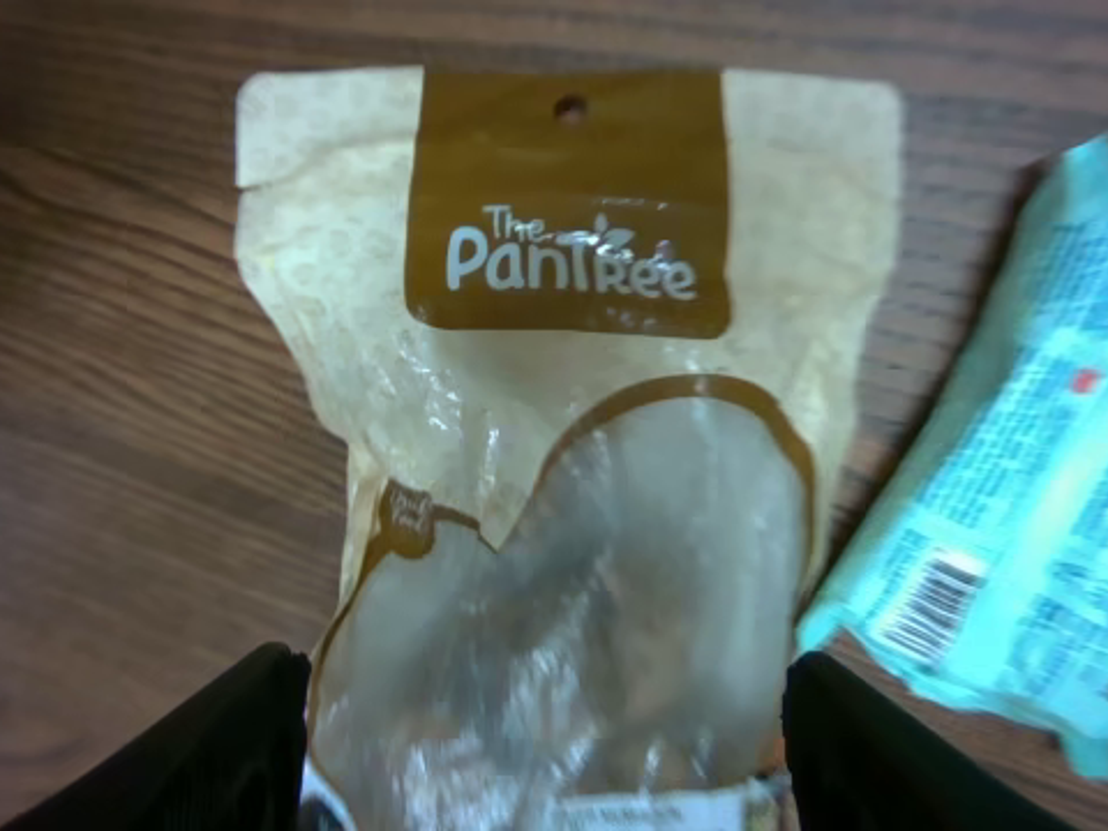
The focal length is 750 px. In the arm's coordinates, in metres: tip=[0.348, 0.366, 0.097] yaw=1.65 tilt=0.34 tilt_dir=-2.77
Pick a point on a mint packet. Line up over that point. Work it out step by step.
Mint packet: pixel (1102, 469)
Spot straight below the gripper: (597, 537)
Offset right in the picture ≈ 0.107 m
Offset up in the picture ≈ 0.017 m
Picture right, in the arm's axes = (cos(yaw), sin(yaw)) = (cos(1.65), sin(1.65)) = (-0.079, 0.997)
Picture up, in the arm's axes = (-sin(yaw), cos(yaw)) = (-0.997, -0.079)
Move = offset right × picture right + offset up × picture up = 0.107 × (-0.079, 0.997) + 0.017 × (-0.997, -0.079) = (-0.025, 0.105) m
Goal = tip + move = (0.348, 0.366) + (-0.025, 0.105) = (0.323, 0.471) m
Distance to move = √((-0.025)² + 0.105²) = 0.108 m
Already lined up (within 0.02 m)? 0.108 ≥ 0.02, so no
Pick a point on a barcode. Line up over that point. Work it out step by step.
Barcode: pixel (922, 631)
Spot straight below the gripper: (597, 537)
Offset right in the picture ≈ 0.073 m
Offset up in the picture ≈ -0.022 m
Picture right, in the arm's axes = (cos(yaw), sin(yaw)) = (cos(1.65), sin(1.65)) = (-0.079, 0.997)
Picture up, in the arm's axes = (-sin(yaw), cos(yaw)) = (-0.997, -0.079)
Move = offset right × picture right + offset up × picture up = 0.073 × (-0.079, 0.997) + (-0.022) × (-0.997, -0.079) = (0.016, 0.075) m
Goal = tip + move = (0.348, 0.366) + (0.016, 0.075) = (0.364, 0.441) m
Distance to move = √(0.016² + 0.075²) = 0.077 m
Already lined up (within 0.02 m)? 0.077 ≥ 0.02, so no
